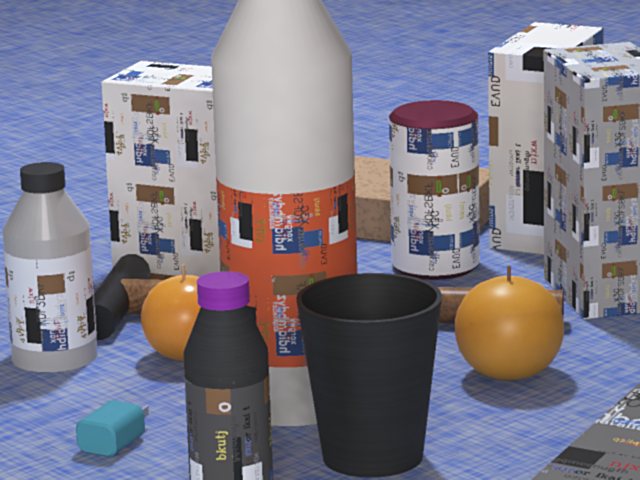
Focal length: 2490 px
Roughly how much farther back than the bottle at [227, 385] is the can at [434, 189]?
0.40 m
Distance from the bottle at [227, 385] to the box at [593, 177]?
0.41 m
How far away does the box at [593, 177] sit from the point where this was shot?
1.72 m
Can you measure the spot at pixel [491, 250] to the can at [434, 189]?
0.11 m
